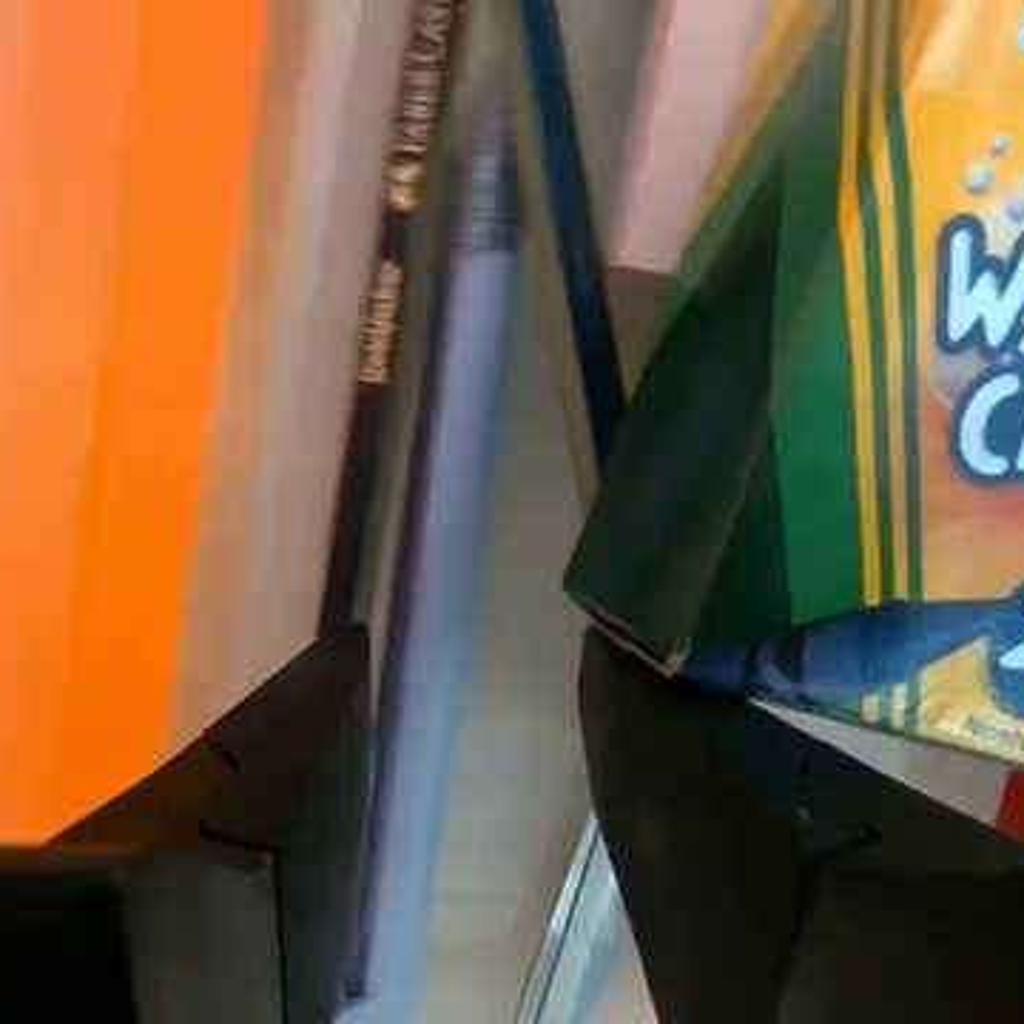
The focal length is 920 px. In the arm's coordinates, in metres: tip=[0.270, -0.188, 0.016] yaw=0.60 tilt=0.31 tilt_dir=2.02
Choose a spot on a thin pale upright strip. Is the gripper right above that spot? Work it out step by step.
Thin pale upright strip: pixel (450, 570)
Where the gripper would land: (460, 658)
Error right in the image ≈ -0.002 m
Error up in the image ≈ 0.012 m
Image right, in the arm's axes = (cos(yaw), sin(yaw)) = (cos(0.60), sin(0.60)) = (0.825, 0.565)
Image up, in the arm's axes = (-sin(yaw), cos(yaw)) = (-0.565, 0.825)
Move = error right × image right + error up × image up = -0.002 × (0.825, 0.565) + 0.012 × (-0.565, 0.825) = (-0.008, 0.009) m
Target = tip + move = (0.270, -0.188) + (-0.008, 0.009) = (0.262, -0.179) m
Length of the move = √((-0.008)² + 0.009²) = 0.012 m
Lined up (within 0.02 m)? 0.012 < 0.02, so yes
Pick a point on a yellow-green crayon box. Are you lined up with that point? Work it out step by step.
Yellow-green crayon box: pixel (977, 371)
Where the gripper would land: (460, 658)
Error right in the image ≈ 0.037 m
Error up in the image ≈ 0.033 m
Image right, in the arm's axes = (cos(yaw), sin(yaw)) = (cos(0.60), sin(0.60)) = (0.825, 0.565)
Image up, in the arm's axes = (-sin(yaw), cos(yaw)) = (-0.565, 0.825)
Move = error right × image right + error up × image up = 0.037 × (0.825, 0.565) + 0.033 × (-0.565, 0.825) = (0.012, 0.048) m
Target = tip + move = (0.270, -0.188) + (0.012, 0.048) = (0.282, -0.140) m
Length of the move = √(0.012² + 0.048²) = 0.049 m
Lined up (within 0.02 m)? 0.049 ≥ 0.02, so no
